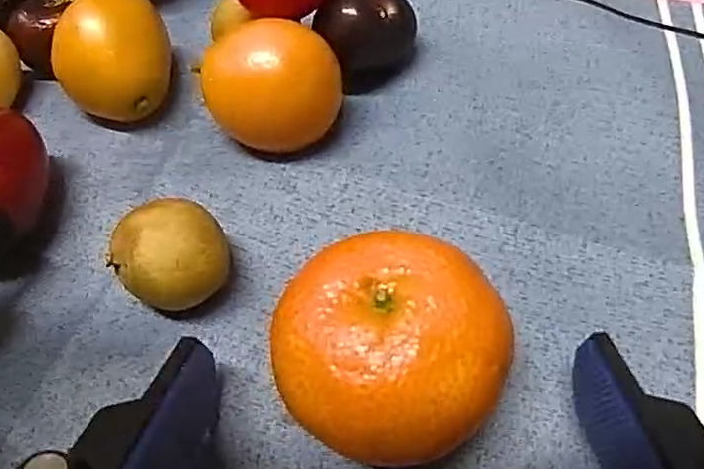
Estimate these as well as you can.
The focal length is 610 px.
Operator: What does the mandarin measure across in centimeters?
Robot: 4.3
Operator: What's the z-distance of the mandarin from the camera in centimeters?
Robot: 9.8
